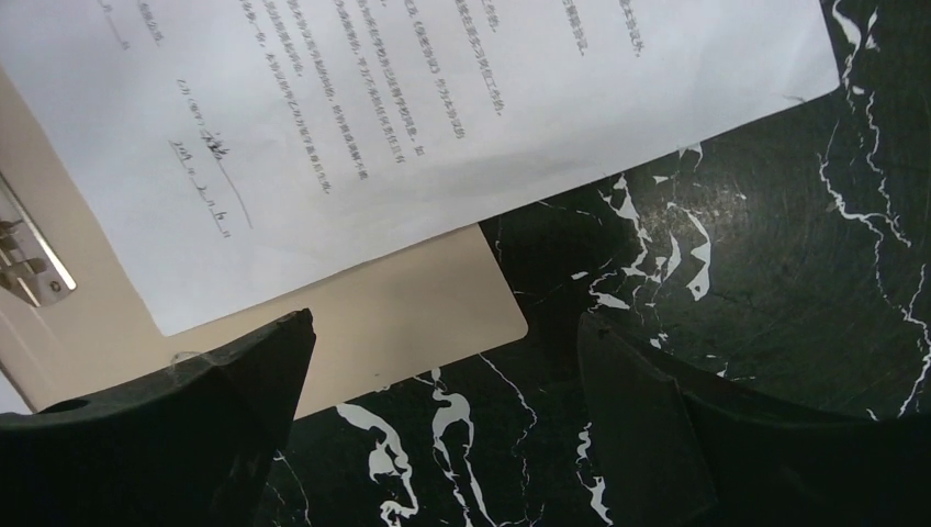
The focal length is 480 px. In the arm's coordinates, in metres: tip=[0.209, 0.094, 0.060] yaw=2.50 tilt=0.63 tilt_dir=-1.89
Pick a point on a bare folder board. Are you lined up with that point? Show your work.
Bare folder board: pixel (415, 310)
Where the gripper would land if lowered straight down: (471, 280)
Offset right in the image ≈ -0.024 m
Offset up in the image ≈ -0.016 m
Image right, in the arm's axes = (cos(yaw), sin(yaw)) = (cos(2.50), sin(2.50)) = (-0.801, 0.598)
Image up, in the arm's axes = (-sin(yaw), cos(yaw)) = (-0.598, -0.801)
Move = offset right × image right + offset up × image up = -0.024 × (-0.801, 0.598) + (-0.016) × (-0.598, -0.801) = (0.029, -0.002) m
Target = tip + move = (0.209, 0.094) + (0.029, -0.002) = (0.238, 0.092) m
Length of the move = √(0.029² + (-0.002)²) = 0.029 m
Lined up (within 0.02 m)? 0.029 ≥ 0.02, so no
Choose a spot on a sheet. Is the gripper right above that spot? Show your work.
Sheet: pixel (285, 134)
Where the gripper would land if lowered straight down: (471, 280)
Offset right in the image ≈ -0.074 m
Offset up in the image ≈ 0.057 m
Image right, in the arm's axes = (cos(yaw), sin(yaw)) = (cos(2.50), sin(2.50)) = (-0.801, 0.598)
Image up, in the arm's axes = (-sin(yaw), cos(yaw)) = (-0.598, -0.801)
Move = offset right × image right + offset up × image up = -0.074 × (-0.801, 0.598) + 0.057 × (-0.598, -0.801) = (0.025, -0.090) m
Target = tip + move = (0.209, 0.094) + (0.025, -0.090) = (0.234, 0.004) m
Length of the move = √(0.025² + (-0.090)²) = 0.093 m
Lined up (within 0.02 m)? 0.093 ≥ 0.02, so no
